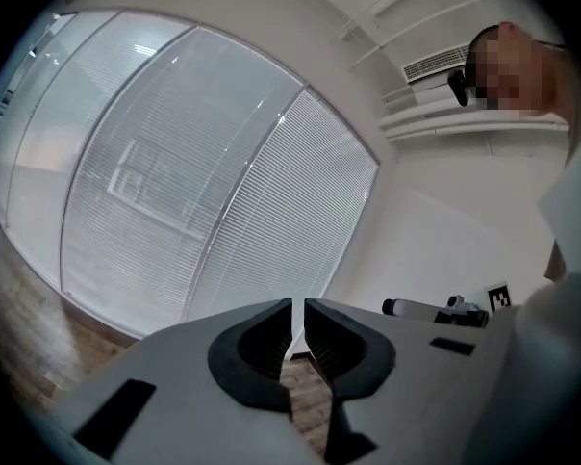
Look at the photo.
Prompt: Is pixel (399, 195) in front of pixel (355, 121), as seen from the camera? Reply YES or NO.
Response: NO

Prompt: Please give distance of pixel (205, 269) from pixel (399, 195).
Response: The distance of pixel (205, 269) from pixel (399, 195) is about 79.6 inches.

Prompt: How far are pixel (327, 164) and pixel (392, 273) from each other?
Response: The distance separating pixel (327, 164) and pixel (392, 273) is roughly 47.1 inches.

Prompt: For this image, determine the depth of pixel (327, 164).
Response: From the viewpoint of this photo, pixel (327, 164) is 45.3 inches away.

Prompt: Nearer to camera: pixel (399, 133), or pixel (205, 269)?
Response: Checking pixel (399, 133) against pixel (205, 269), the one with less depth is pixel (205, 269).

